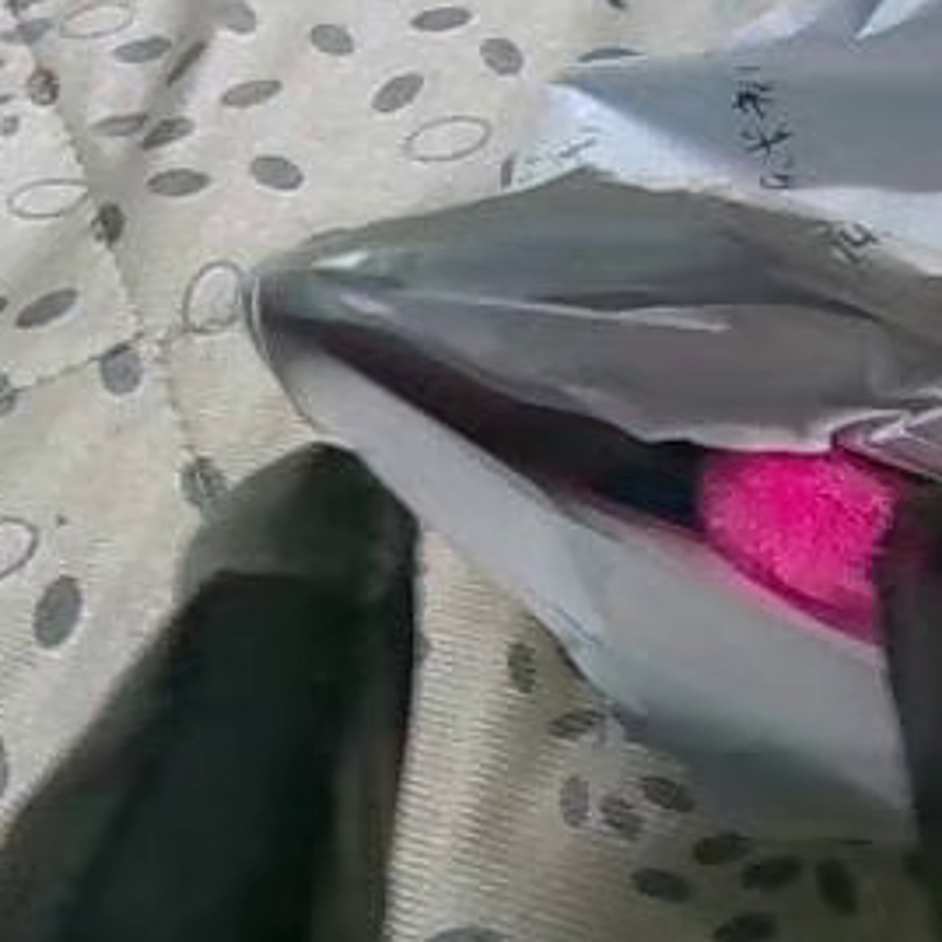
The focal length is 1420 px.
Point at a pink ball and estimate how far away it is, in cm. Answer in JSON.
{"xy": [803, 523], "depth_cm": 11.7}
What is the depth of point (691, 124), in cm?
13.3
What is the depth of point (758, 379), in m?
0.117
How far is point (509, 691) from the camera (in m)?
0.134
